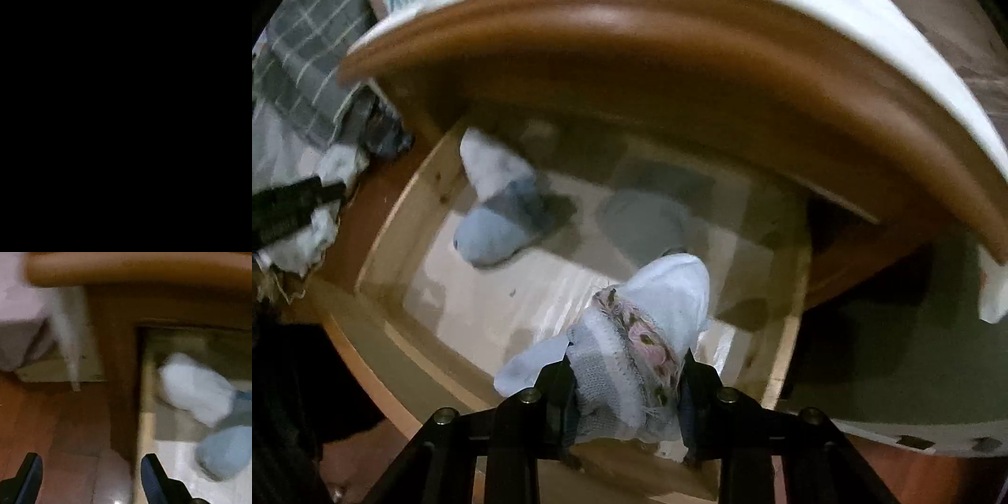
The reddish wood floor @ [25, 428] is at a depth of 21.8 inches.
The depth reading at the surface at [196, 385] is 9.5 inches.
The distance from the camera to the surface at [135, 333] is 7.4 inches.
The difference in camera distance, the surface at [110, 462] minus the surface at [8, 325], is 2.9 inches.
